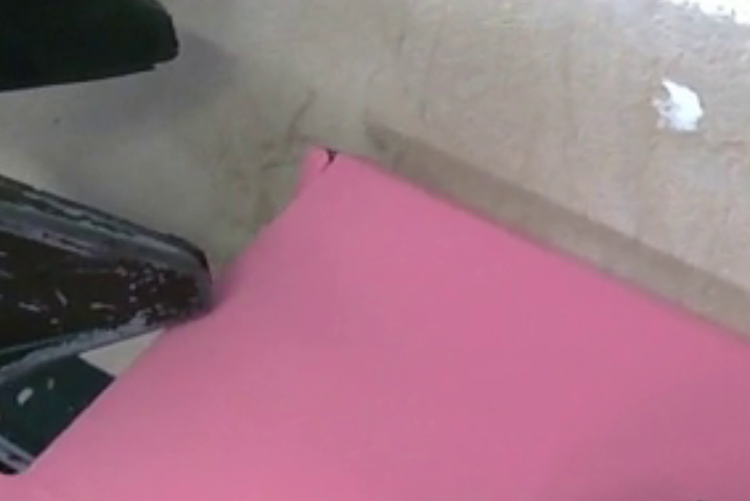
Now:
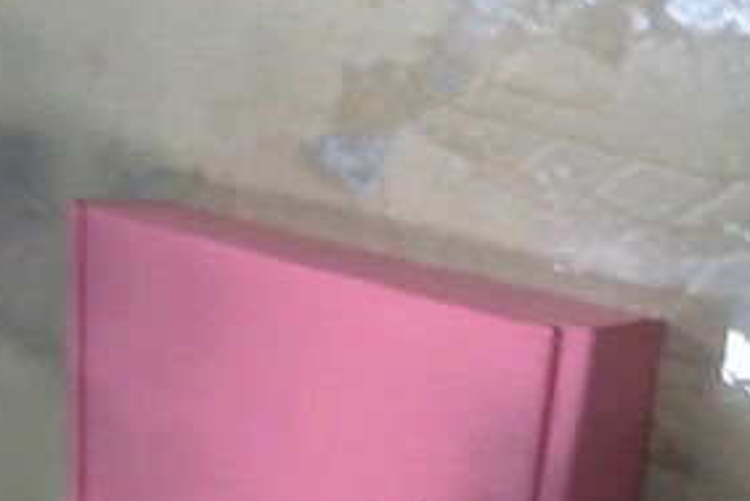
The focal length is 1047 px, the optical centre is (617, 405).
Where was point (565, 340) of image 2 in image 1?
moved
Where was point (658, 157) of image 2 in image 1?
out of view
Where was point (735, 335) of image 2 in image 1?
out of view
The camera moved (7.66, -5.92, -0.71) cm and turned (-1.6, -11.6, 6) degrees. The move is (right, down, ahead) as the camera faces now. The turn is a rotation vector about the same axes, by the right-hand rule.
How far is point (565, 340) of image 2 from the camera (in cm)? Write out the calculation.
In image 1: it moved, so can't triangulate
Depth by eye ≈ 15.6 cm
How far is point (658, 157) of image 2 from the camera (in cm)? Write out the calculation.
In image 1: out of view, so can't triangulate
Depth by eye ≈ 17.0 cm
